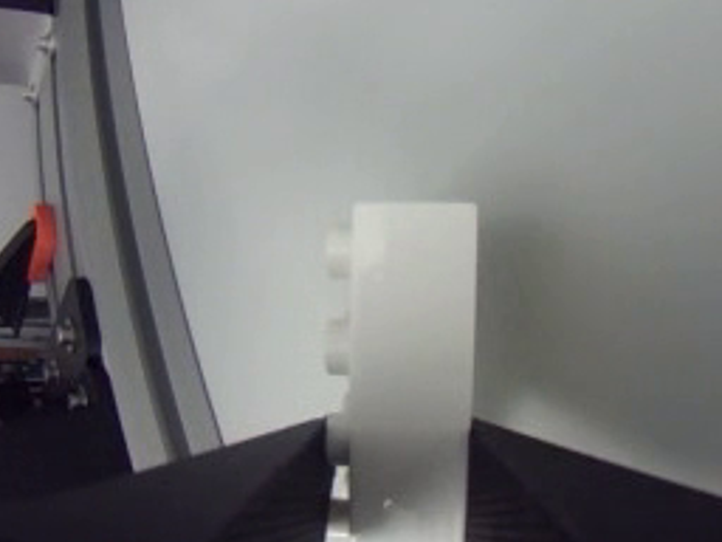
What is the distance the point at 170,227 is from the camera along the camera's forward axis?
0.272 m

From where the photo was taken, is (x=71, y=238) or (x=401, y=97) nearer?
(x=401, y=97)

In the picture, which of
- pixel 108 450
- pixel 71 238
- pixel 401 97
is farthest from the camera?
pixel 71 238

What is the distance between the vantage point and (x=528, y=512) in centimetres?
7.2

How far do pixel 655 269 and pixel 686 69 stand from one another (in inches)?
1.48

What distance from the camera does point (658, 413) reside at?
0.108 m

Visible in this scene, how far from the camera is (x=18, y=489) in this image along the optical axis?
0.630 feet

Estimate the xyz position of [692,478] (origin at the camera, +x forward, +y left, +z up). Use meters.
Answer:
(0.102, -0.060, -0.038)

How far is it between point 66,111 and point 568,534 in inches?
11.95

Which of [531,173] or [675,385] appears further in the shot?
[531,173]

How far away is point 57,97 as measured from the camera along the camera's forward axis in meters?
0.306

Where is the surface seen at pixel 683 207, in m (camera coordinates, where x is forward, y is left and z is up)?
(0.104, -0.057, 0.011)

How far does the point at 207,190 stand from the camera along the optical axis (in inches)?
9.62

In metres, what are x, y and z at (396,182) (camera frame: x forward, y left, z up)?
(0.162, -0.009, 0.023)

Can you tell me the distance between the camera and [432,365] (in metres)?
0.111

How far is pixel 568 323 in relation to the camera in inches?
4.87

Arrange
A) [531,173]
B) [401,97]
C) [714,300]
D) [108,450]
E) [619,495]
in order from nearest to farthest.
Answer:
[619,495] → [714,300] → [531,173] → [401,97] → [108,450]

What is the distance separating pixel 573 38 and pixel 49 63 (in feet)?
1.014

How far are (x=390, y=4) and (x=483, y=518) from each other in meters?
0.130

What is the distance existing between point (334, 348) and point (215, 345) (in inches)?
5.19

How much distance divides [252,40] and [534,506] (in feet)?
0.642

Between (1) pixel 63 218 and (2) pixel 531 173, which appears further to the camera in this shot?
(1) pixel 63 218

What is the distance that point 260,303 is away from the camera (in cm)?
21.4
